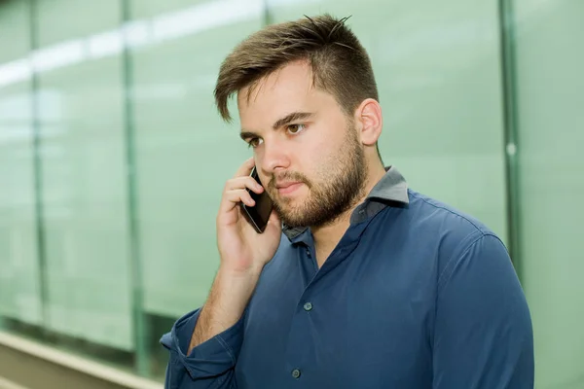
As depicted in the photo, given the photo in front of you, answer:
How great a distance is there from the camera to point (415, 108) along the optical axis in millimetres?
2564

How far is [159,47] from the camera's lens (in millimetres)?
3865

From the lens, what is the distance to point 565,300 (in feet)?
7.29

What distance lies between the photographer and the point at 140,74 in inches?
158

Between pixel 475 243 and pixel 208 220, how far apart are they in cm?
263

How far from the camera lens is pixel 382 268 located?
4.06 feet

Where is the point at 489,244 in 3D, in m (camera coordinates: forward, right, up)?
(1.11, 0.37, -0.09)

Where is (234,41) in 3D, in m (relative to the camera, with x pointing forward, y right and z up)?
(3.36, -0.33, 0.86)

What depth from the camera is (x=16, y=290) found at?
5.68m

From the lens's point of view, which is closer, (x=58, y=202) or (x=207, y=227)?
(x=207, y=227)

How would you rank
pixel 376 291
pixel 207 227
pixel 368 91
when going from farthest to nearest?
pixel 207 227 > pixel 368 91 > pixel 376 291

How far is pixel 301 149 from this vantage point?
1330mm

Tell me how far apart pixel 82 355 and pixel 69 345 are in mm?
262

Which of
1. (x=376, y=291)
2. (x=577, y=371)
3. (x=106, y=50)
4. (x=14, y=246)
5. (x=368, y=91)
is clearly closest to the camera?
(x=376, y=291)

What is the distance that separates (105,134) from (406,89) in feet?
8.31

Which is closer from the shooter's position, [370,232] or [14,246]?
[370,232]

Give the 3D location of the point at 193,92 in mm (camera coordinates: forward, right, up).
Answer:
(3639, -602, 620)

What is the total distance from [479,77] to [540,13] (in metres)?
0.31

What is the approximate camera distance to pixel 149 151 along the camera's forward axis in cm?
398

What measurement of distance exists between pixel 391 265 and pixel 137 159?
3.14 m

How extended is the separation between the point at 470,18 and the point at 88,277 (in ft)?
11.5

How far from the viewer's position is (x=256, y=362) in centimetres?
140

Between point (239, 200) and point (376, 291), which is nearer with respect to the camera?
point (376, 291)
